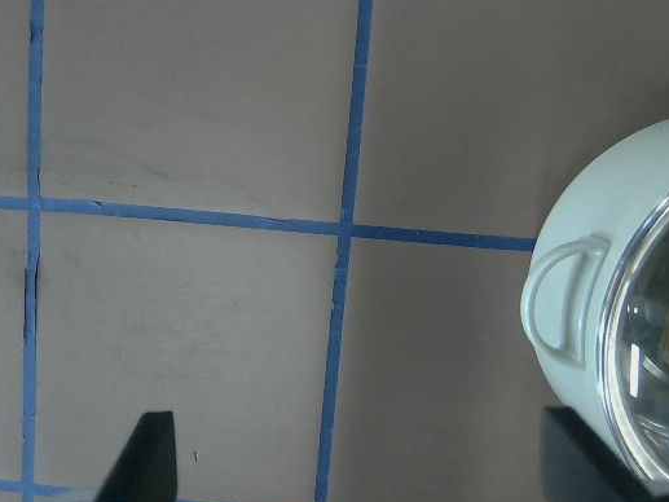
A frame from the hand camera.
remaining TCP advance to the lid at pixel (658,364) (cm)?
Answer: Approx. 23.1 centimetres.
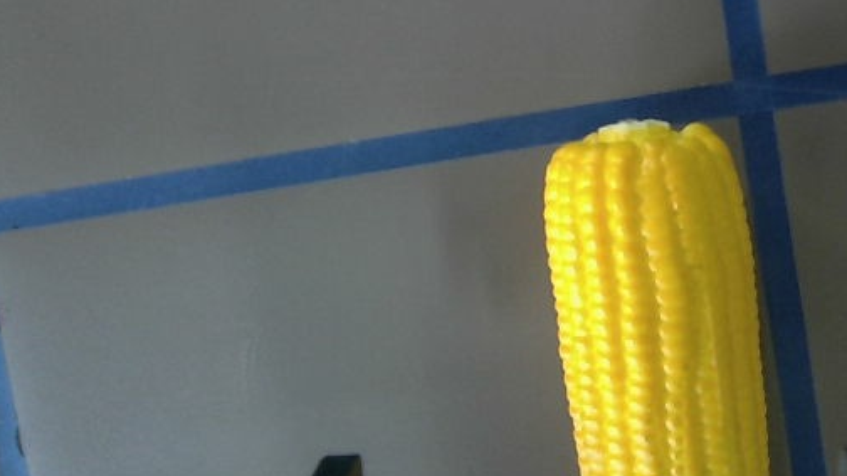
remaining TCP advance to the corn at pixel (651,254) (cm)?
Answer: Approx. 2.4 centimetres.
